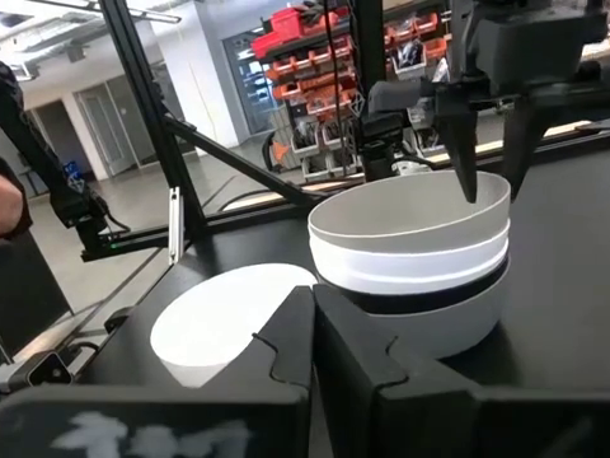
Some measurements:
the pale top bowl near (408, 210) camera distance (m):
0.43
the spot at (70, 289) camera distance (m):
3.24
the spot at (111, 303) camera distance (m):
3.03
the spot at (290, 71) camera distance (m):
2.56
